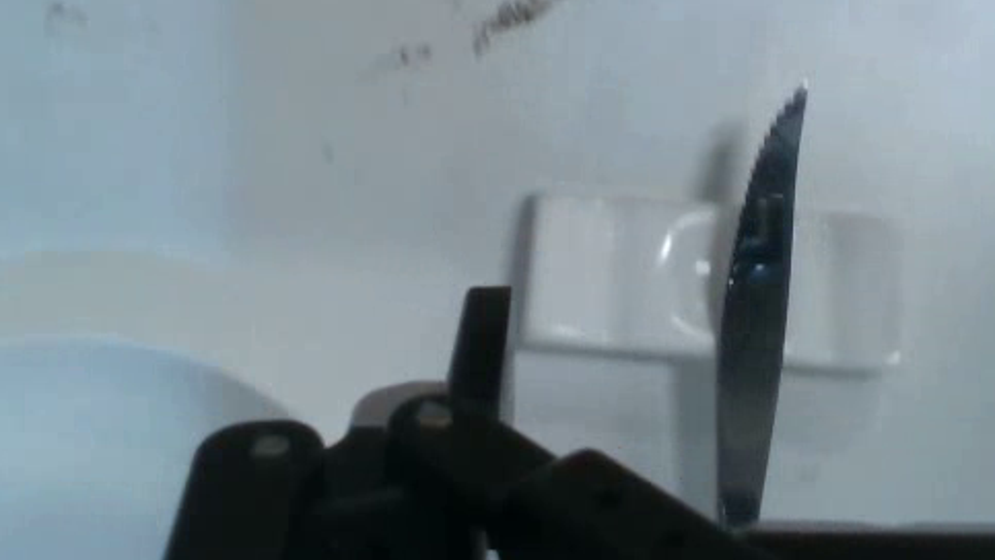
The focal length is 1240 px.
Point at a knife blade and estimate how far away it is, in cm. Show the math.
Pixel: (759, 283)
Endpoints: (723, 302), (788, 308)
Span in the image = √((788 - 723)² + (308 - 302)²) = 65 px
Real span ≈ 1.8 cm
Distance = focal length × real span / span in the image = 1240 × 1.8 / 65 = 34.3 cm
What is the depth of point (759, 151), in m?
0.345
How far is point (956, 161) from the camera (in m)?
0.366
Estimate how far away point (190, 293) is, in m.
0.346
